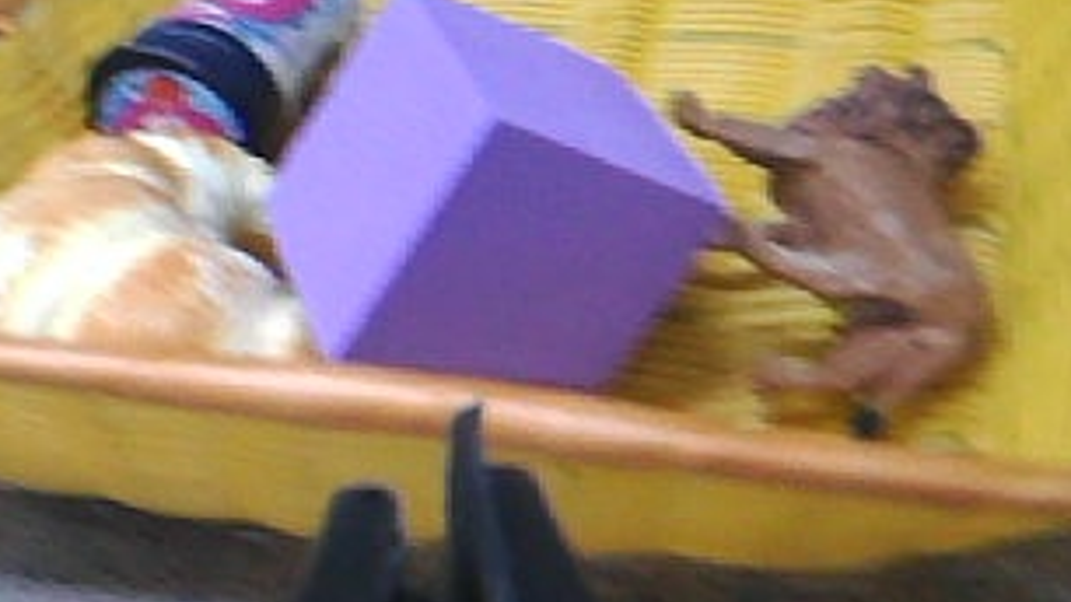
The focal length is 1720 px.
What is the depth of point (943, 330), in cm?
35.0
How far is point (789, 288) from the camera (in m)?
0.391
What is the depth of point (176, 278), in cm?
33.1
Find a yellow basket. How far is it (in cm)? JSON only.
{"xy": [1065, 5], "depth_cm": 44.2}
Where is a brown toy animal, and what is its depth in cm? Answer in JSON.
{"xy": [862, 162], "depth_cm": 37.7}
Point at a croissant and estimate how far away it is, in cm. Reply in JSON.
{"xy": [117, 243], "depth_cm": 33.7}
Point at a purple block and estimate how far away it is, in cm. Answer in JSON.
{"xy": [491, 208], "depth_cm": 31.3}
